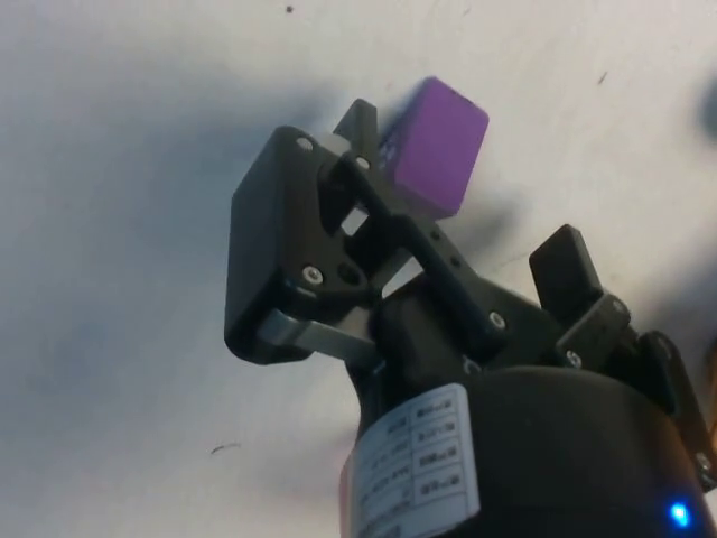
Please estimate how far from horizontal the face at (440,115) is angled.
47 deg.

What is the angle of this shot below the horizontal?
54 deg.

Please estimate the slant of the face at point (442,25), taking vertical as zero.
90 deg.

